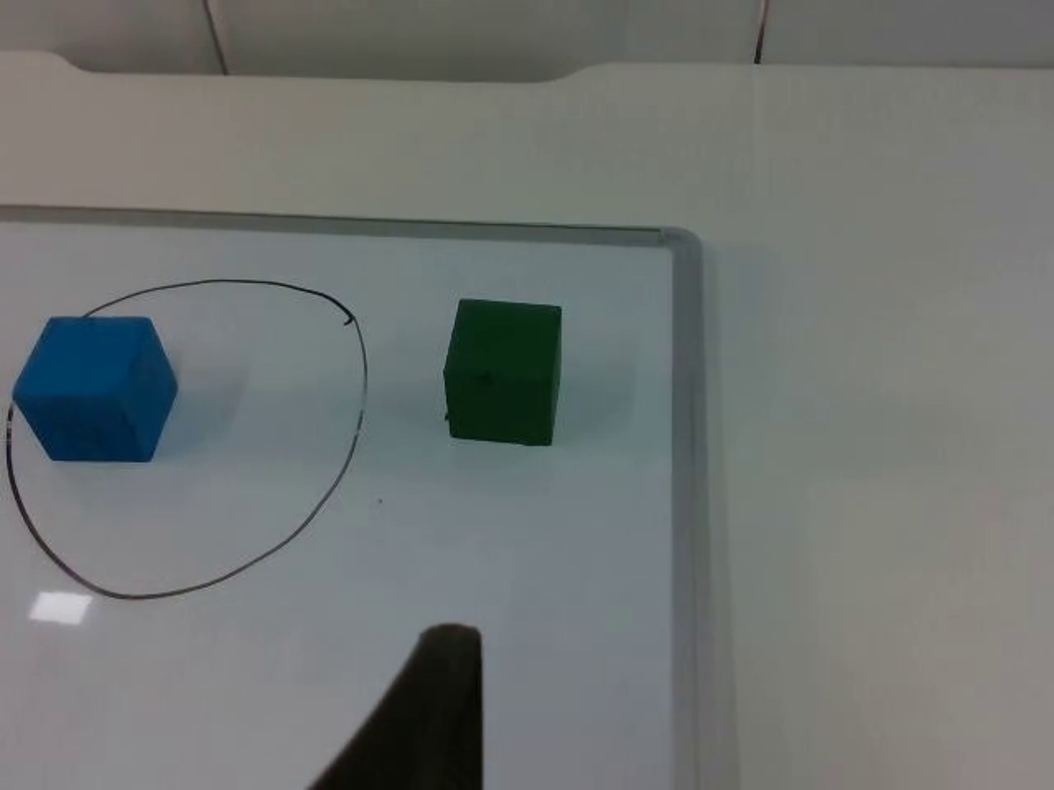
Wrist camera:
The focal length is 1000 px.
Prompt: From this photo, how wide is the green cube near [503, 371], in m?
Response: Approx. 0.051 m.

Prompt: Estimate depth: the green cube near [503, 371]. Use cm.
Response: Approx. 44.9 cm.

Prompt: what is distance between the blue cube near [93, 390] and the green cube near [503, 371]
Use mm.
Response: Approx. 182 mm.

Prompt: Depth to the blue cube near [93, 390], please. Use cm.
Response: Approx. 44.9 cm.

